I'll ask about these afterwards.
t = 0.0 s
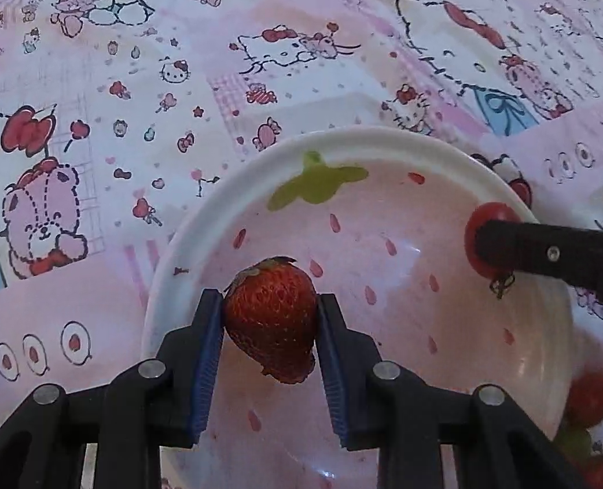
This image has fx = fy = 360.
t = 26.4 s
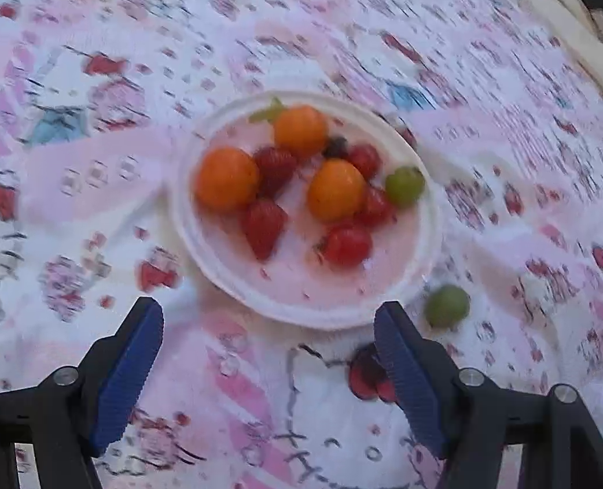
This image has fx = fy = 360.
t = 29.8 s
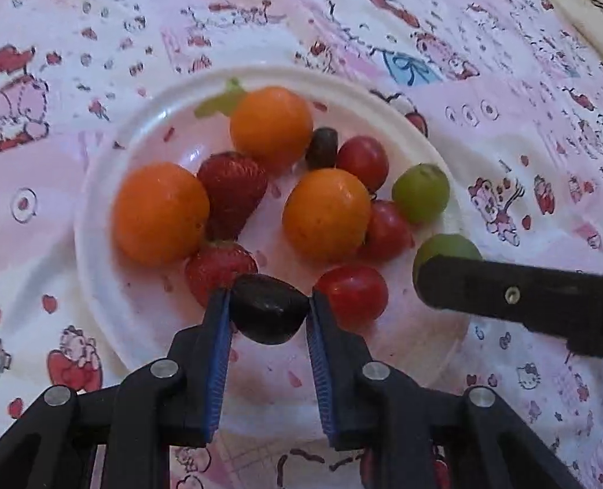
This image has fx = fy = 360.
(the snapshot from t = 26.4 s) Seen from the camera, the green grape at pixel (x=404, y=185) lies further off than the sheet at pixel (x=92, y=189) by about 5 centimetres.
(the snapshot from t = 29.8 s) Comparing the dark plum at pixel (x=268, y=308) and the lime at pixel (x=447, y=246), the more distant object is the lime.
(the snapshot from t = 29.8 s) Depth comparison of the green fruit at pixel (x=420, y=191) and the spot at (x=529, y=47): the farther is the spot at (x=529, y=47).
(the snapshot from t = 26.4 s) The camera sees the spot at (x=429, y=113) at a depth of 32 centimetres.
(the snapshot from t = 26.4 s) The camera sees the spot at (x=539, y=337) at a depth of 24 centimetres.
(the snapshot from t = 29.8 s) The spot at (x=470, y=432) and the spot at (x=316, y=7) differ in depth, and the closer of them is the spot at (x=470, y=432).
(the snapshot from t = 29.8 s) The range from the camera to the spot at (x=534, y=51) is 33 centimetres.
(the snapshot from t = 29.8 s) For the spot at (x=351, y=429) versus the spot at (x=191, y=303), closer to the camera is the spot at (x=351, y=429).
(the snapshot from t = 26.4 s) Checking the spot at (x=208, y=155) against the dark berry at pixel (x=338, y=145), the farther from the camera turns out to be the dark berry at pixel (x=338, y=145).
